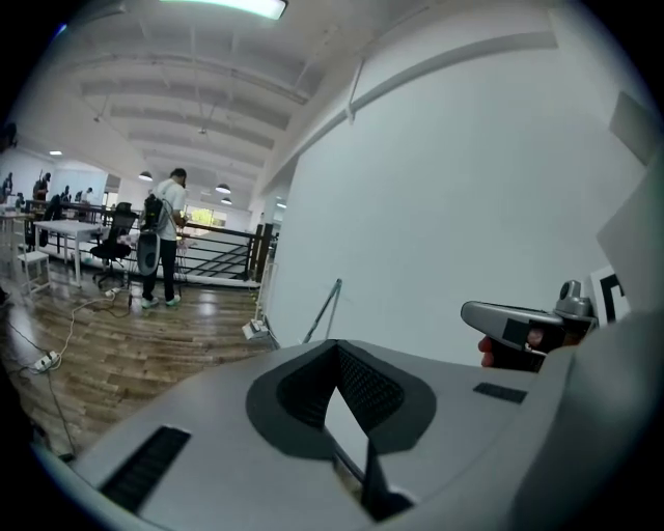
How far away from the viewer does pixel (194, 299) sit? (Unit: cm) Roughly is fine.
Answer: 177
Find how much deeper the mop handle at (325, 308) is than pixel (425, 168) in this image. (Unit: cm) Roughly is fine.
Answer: 29
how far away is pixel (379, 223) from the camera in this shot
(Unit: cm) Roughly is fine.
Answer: 61
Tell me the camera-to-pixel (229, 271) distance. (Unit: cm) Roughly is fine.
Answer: 315
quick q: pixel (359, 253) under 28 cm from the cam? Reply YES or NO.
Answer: NO.
